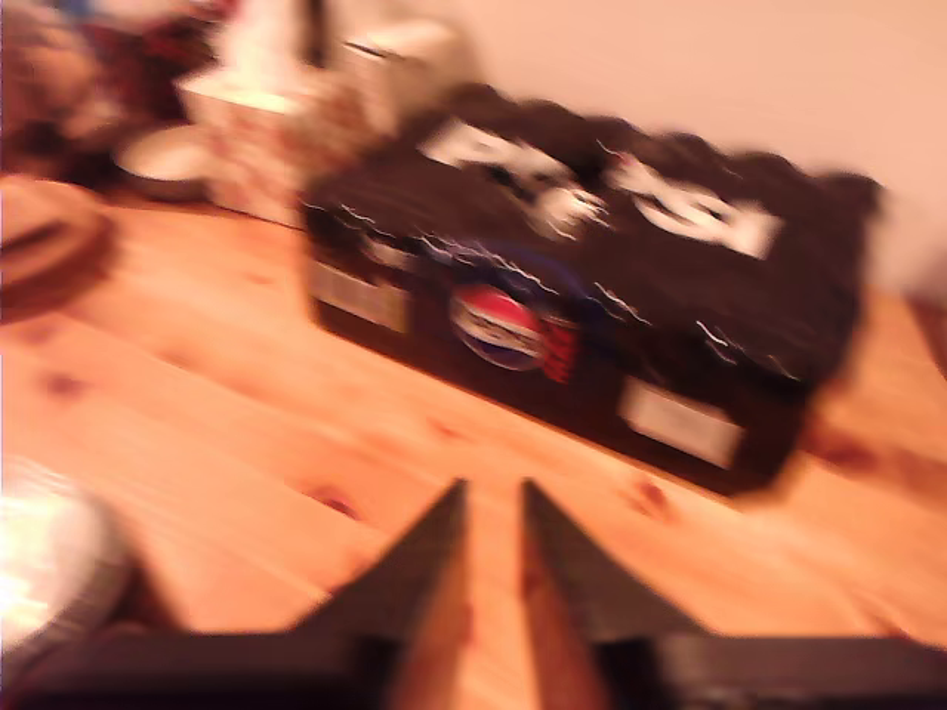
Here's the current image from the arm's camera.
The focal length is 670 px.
Give your best guess for how wide the wide black shrink-wrapped Pepsi multipack near x=632, y=287 is.
Answer:
36.1 cm
What depth would a depth sensor at the camera report for the wide black shrink-wrapped Pepsi multipack near x=632, y=287?
Answer:
40.7 cm
